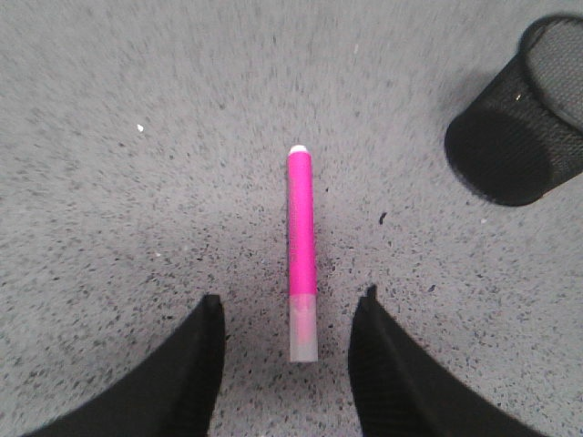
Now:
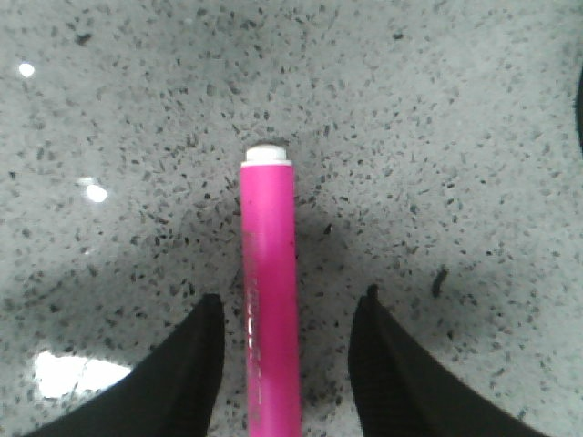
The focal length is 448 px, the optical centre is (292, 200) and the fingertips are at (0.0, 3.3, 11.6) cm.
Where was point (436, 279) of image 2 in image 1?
[381, 216]
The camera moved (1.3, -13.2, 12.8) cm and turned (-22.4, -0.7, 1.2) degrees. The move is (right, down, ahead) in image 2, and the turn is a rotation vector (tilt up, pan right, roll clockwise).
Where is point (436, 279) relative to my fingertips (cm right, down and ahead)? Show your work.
Same point in image 1: (381, 216)
Lens distortion: small
Without the rotation = (381, 216) rotated by (22.4, 0.7, -1.2) degrees = (391, 31)
Shift in y = 31 - 279 = -248 px
Pixels from centre = 31 - 200 = -169 px
Depth = (focal length * move down - pixels from centre * move ahead) / shift = (448 * (-13.2) - (-169) * 12.8) / (-248) = (-5913.6 - (-2163.2)) / (-248) = -3750.4 / (-248) = 15.1 cm
Right of the camera = (x - centre x) * depth / focal length = (436 - 292) * 15.1 / 448 = 4.9 cm
Down from the camera = (y - centre y) * depth / focal length = (279 - 200) * 15.1 / 448 = 2.7 cm
Offset = (right, down, depth) - fingertips = (4.9, 2.7, 15.1) - (0.0, 3.3, 11.6) = (4.9, -0.6, 3.5) cm
Is that point where the fingertips would close? no
